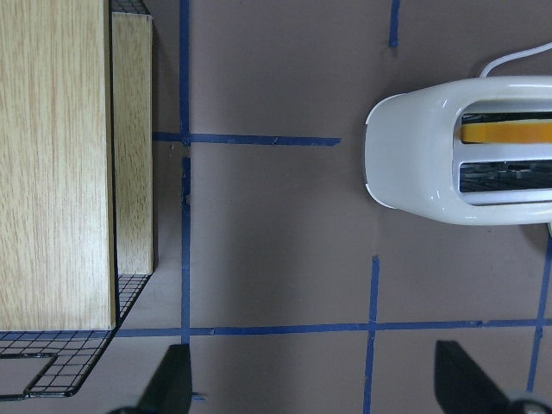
Q: So is the point at (442, 392) further from the camera than 30 centimetres, would you say?
A: nope
Q: What's the distance to the point at (361, 216) from the camera position (centimetres)?
A: 50.4 centimetres
Q: How far does the point at (68, 184) lie from the point of view of this shot (centimetres)?
A: 28.9 centimetres
Q: Is the point at (169, 235) less than 30 centimetres out from the lens?
A: nope
Q: i need the depth for the point at (10, 379)
Use centimetres.
A: 48.0 centimetres
Q: How far is the point at (436, 17) beyond the point at (55, 111) as seen from the camera (centimetres)?
A: 19.9 centimetres
